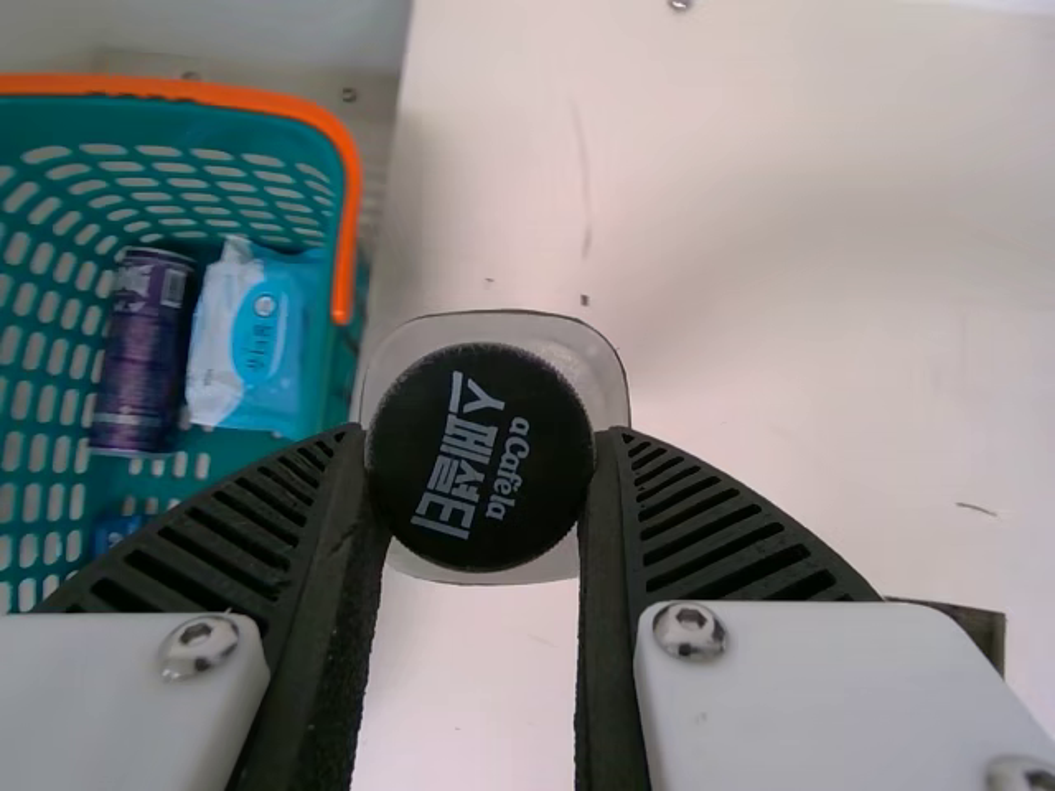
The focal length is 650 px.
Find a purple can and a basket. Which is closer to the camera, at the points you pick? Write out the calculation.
Purple can: at (140, 383), depth ~ 46.0 cm
Basket: at (116, 163), depth ~ 41.1 cm
Comparison: 41.1 < 46.0
Answer: basket
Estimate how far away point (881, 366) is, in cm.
37.9
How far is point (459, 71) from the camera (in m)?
0.404
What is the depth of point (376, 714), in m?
0.348
